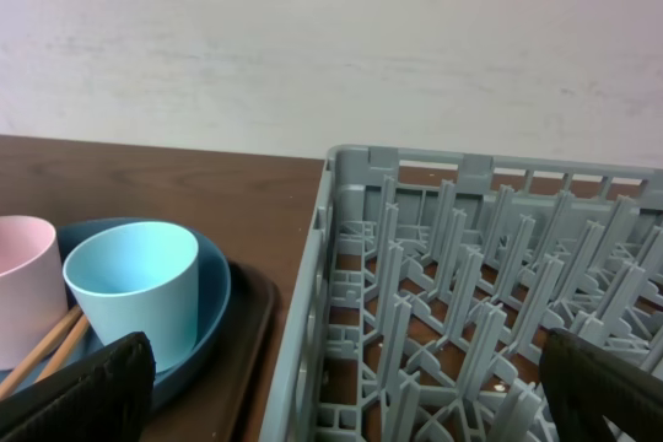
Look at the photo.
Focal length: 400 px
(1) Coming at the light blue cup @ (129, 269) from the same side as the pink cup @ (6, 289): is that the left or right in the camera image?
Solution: Left.
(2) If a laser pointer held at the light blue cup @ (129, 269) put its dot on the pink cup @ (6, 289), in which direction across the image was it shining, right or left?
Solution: Left.
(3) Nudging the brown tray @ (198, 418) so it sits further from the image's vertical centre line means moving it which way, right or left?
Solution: Left.
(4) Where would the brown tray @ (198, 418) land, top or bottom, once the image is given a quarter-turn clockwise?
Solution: Top.
